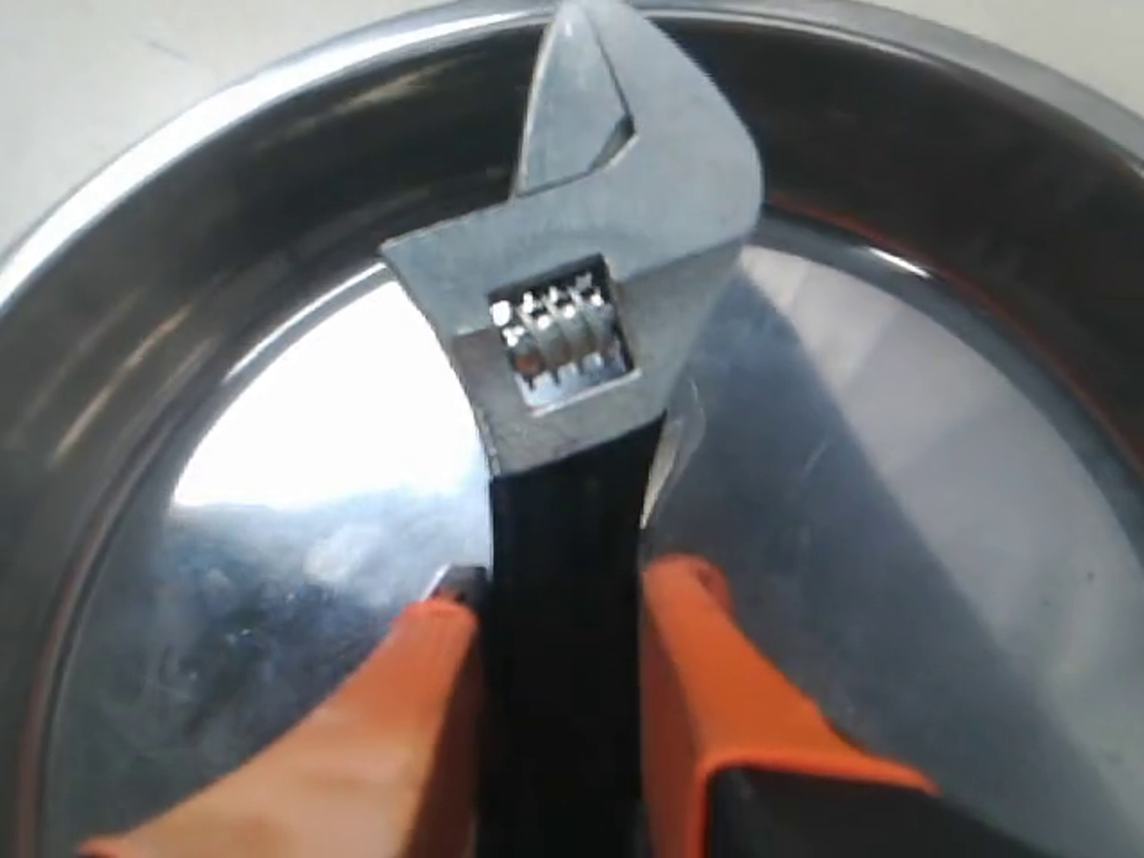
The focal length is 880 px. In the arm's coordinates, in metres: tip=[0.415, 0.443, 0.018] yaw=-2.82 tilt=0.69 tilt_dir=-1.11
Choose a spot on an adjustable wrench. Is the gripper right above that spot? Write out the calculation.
Adjustable wrench: pixel (590, 270)
Going straight down, the gripper lands at: (565, 626)
Offset right in the picture ≈ 0.006 m
Offset up in the picture ≈ 0.034 m
Picture right, in the arm's axes = (cos(yaw), sin(yaw)) = (cos(-2.82), sin(-2.82)) = (-0.949, -0.316)
Picture up, in the arm's axes = (-sin(yaw), cos(yaw)) = (0.316, -0.949)
Move = offset right * picture right + offset up * picture up = 0.006 * (-0.949, -0.316) + 0.034 * (0.316, -0.949) = (0.005, -0.034) m
Goal = tip + move = (0.415, 0.443) + (0.005, -0.034) = (0.420, 0.409) m
Length of the move = sqrt(0.005^2 + (-0.034)^2) = 0.034 m
Lined up (within 0.02 m)? 0.034 >= 0.02, so no
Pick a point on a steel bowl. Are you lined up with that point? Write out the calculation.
Steel bowl: pixel (930, 447)
Going straight down, the gripper lands at: (565, 626)
Offset right in the picture ≈ 0.055 m
Offset up in the picture ≈ 0.028 m
Picture right, in the arm's axes = (cos(yaw), sin(yaw)) = (cos(-2.82), sin(-2.82)) = (-0.949, -0.316)
Picture up, in the arm's axes = (-sin(yaw), cos(yaw)) = (0.316, -0.949)
Move = offset right * picture right + offset up * picture up = 0.055 * (-0.949, -0.316) + 0.028 * (0.316, -0.949) = (-0.043, -0.044) m
Goal = tip + move = (0.415, 0.443) + (-0.043, -0.044) = (0.372, 0.399) m
Length of the move = sqrt((-0.043)^2 + (-0.044)^2) = 0.062 m
Lined up (within 0.02 m)? 0.062 >= 0.02, so no
